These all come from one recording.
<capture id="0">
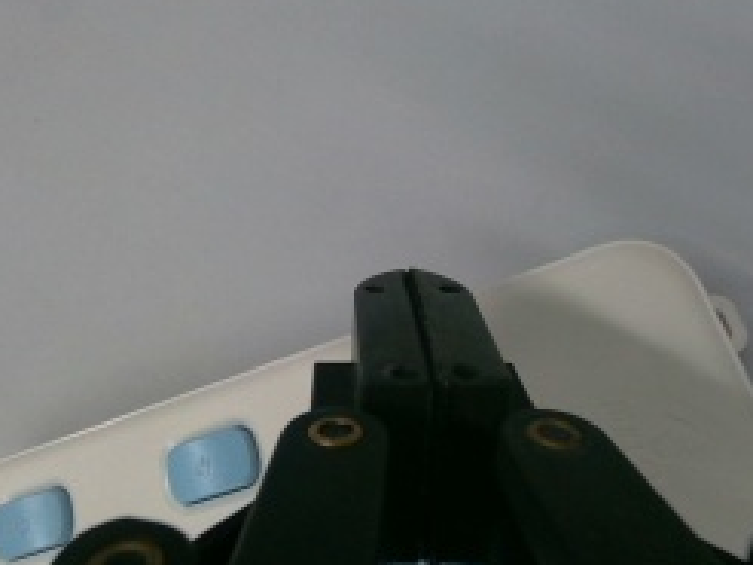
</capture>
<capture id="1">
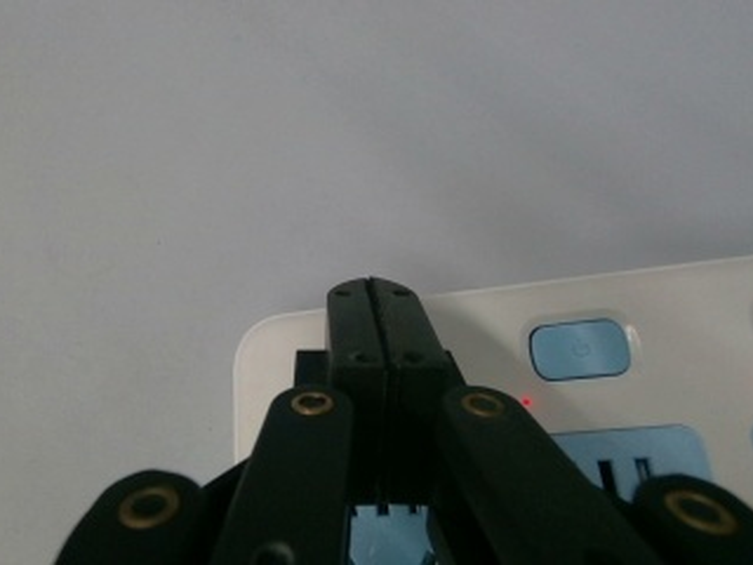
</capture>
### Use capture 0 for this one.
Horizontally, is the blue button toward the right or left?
left

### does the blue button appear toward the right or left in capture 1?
right

